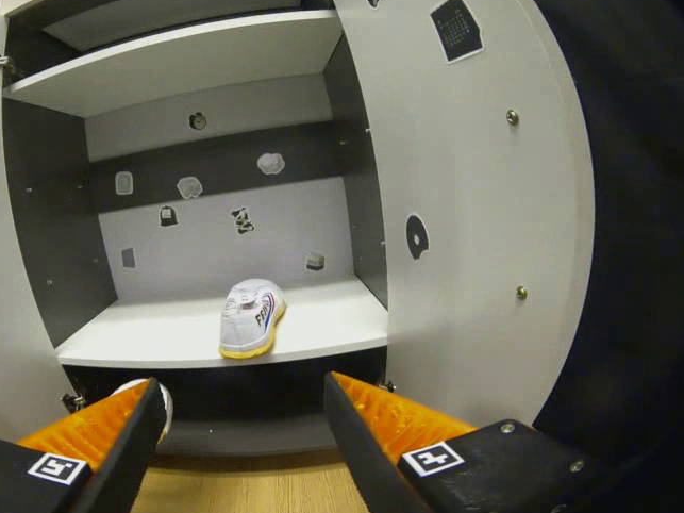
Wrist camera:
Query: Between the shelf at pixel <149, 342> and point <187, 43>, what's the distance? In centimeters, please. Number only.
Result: 48.0
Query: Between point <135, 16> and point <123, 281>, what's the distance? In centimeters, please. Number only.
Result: 62.2
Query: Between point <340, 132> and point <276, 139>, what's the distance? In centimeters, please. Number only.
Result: 12.9
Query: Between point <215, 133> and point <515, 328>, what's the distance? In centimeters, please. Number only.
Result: 60.1
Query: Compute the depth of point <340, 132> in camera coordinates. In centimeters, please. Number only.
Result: 56.4
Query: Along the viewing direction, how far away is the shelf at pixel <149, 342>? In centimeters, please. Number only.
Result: 41.6
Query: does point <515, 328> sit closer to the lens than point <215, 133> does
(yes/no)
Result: yes
